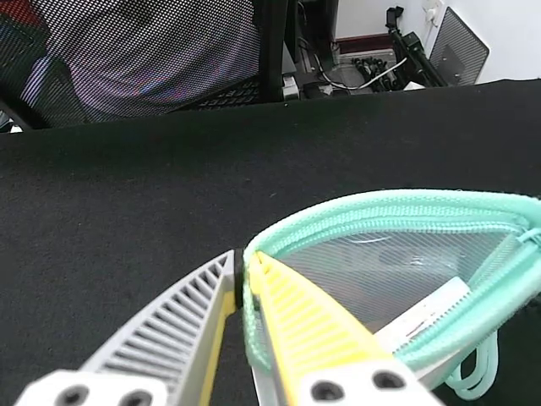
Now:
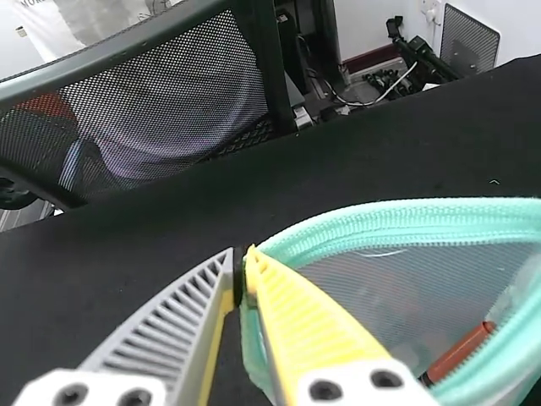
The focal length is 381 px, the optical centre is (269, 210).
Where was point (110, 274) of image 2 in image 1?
[67, 206]
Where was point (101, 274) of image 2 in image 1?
[57, 204]
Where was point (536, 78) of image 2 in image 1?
[519, 102]
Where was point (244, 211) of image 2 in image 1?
[220, 169]
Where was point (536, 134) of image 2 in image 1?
[507, 154]
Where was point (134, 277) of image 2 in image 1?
[94, 214]
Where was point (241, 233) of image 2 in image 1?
[213, 191]
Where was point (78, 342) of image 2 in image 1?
[23, 269]
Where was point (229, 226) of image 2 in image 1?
[202, 181]
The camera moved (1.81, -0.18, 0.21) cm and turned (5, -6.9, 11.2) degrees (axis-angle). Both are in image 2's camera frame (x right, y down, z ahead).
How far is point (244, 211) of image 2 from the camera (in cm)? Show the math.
Match in image 1: (220, 169)
Lens distortion: small
With the camera's turn undone = (220, 169) rotated by (-5, 6.9, -11.2) degrees = (262, 208)
Parallax in x = 262 - 244 = 18 px
Pixels from centre = 262 - 269 = -7 px
Depth = (focal length · move right - pixels from centre · move ahead) / parallax = (381 · 1.81 - (-7) · 0.21) / 18 = (689.61 - (-1.47)) / 18 = 691.08 / 18 = 38.4 cm
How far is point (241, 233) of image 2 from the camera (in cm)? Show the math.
Match in image 1: (213, 191)
Lens distortion: small
With the camera's turn undone = (213, 191) rotated by (-5, 6.9, -11.2) degrees = (260, 231)
Parallax in x = 260 - 241 = 19 px
Pixels from centre = 260 - 269 = -9 px
Depth = (focal length · move right - pixels from centre · move ahead) / parallax = (381 · 1.81 - (-9) · 0.21) / 19 = (689.61 - (-1.89)) / 19 = 691.5 / 19 = 36.4 cm
